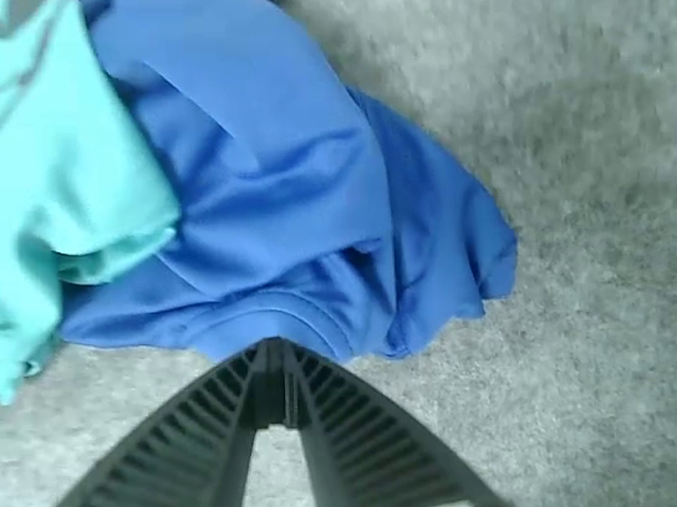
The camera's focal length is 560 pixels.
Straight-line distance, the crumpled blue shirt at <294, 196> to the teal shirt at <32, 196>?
9.1 cm.
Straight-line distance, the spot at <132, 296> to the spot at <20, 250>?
5.2 cm.
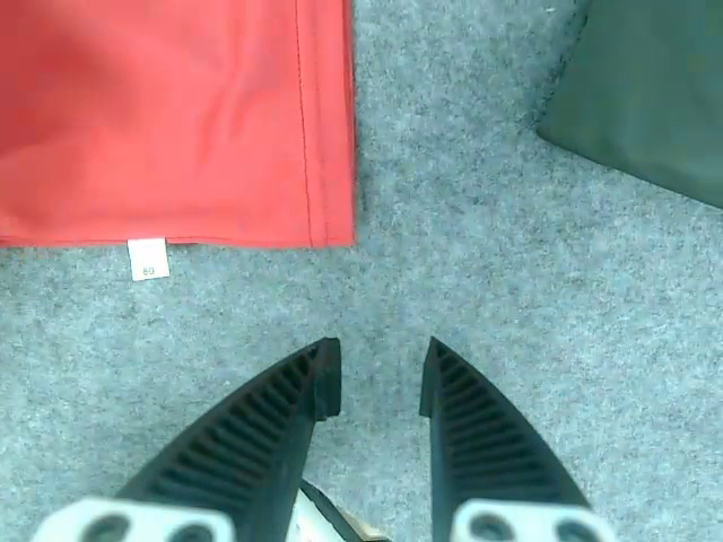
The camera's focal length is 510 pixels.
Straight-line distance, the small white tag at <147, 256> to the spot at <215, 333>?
4.4 cm.
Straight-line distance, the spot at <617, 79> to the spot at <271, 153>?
13.6 cm.
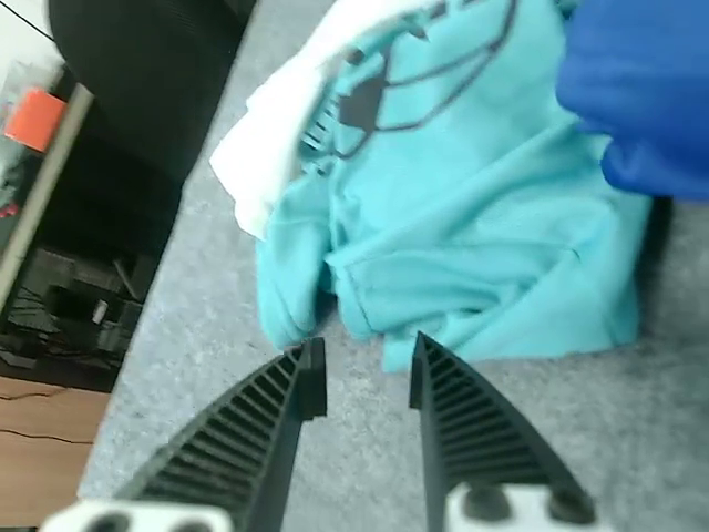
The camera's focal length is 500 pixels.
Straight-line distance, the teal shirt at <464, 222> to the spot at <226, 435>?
13.7 cm.
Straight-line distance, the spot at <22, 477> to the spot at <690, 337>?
117.3 cm.
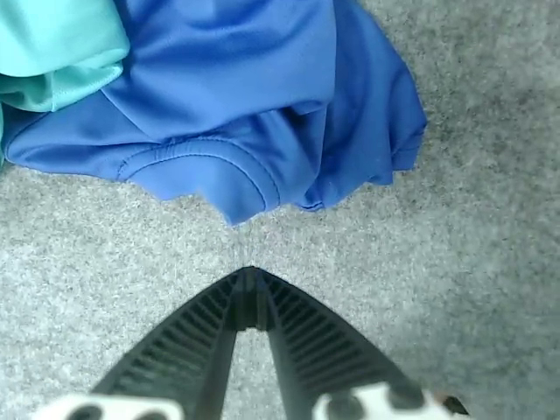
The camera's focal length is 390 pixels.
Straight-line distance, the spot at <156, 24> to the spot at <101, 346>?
17.6 cm.
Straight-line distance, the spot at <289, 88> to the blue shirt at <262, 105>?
1.2 cm.
